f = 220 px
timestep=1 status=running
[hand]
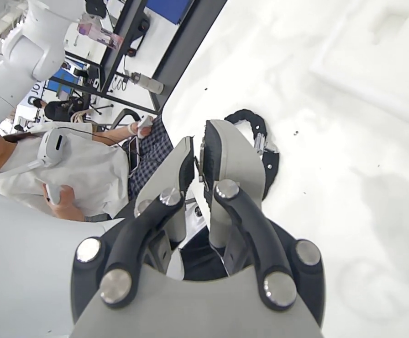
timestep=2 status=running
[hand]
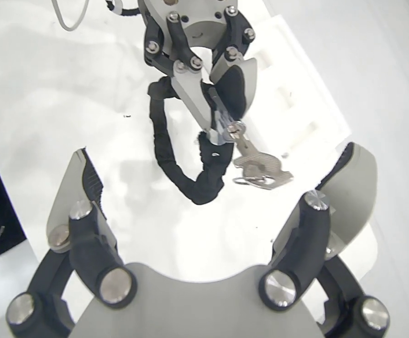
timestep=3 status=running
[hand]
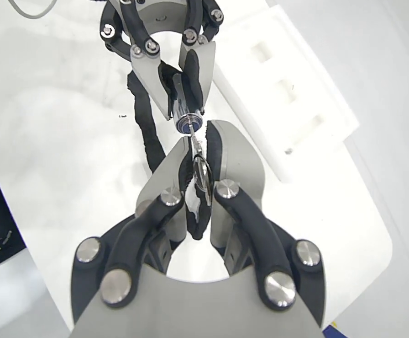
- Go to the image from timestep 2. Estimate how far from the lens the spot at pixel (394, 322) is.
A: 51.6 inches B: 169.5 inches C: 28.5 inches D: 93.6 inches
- A
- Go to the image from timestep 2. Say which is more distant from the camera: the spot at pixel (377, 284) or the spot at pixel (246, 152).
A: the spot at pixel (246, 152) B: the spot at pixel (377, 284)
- B
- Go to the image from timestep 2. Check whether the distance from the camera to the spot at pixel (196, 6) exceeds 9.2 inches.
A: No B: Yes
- A
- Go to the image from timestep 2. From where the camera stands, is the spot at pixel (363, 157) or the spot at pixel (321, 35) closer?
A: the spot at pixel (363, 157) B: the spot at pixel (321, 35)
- A
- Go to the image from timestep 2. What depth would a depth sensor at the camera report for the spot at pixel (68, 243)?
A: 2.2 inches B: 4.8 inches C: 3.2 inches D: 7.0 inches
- C
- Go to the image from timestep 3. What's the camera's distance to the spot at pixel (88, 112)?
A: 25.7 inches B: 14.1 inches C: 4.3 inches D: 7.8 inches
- B
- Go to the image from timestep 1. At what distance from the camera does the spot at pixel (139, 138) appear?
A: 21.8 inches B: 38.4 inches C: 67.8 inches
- B
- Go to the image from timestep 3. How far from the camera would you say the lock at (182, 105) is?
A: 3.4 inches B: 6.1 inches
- B
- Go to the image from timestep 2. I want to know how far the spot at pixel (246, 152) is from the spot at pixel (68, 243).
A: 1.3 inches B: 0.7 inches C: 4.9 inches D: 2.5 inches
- C
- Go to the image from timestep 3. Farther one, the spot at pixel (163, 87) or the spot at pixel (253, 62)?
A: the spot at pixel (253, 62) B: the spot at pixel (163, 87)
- A
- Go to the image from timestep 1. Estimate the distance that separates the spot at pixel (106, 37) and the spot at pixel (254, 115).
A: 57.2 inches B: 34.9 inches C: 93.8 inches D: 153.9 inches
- B
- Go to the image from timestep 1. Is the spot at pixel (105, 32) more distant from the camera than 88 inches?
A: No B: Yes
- A
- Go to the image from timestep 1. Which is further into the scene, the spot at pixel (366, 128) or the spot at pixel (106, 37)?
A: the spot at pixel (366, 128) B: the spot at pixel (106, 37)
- B
